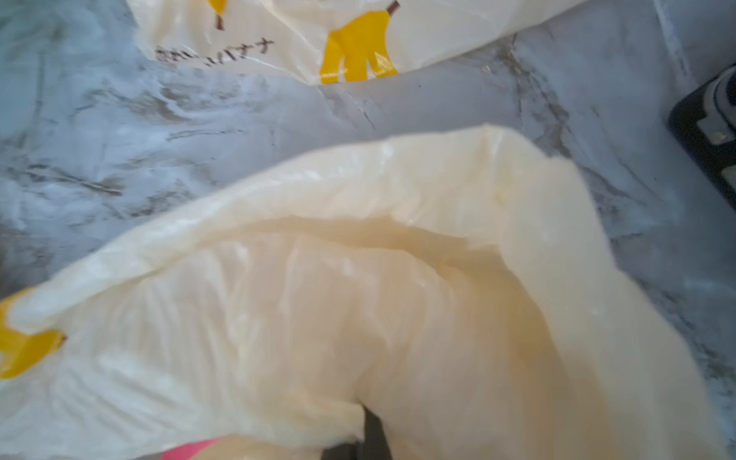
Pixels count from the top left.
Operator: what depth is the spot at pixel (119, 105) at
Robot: The estimated depth of the spot at pixel (119, 105) from the camera is 21.1 centimetres.
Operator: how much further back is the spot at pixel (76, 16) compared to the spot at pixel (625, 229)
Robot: Behind the spot at pixel (625, 229), at a greater camera distance, sits the spot at pixel (76, 16), by 4.1 centimetres.
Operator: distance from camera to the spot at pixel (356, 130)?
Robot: The spot at pixel (356, 130) appears at a camera distance of 19.7 centimetres.
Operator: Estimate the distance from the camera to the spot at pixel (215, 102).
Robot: The distance between the lens and the spot at pixel (215, 102) is 20.6 centimetres.
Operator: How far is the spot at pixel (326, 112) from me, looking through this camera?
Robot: From the lens, the spot at pixel (326, 112) is about 19.9 centimetres away.
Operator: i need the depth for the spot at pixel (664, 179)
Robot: Looking through the camera, the spot at pixel (664, 179) is about 18.1 centimetres away.
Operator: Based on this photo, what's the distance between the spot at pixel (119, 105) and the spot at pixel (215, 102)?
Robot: The straight-line distance between the spot at pixel (119, 105) and the spot at pixel (215, 102) is 7.3 centimetres.
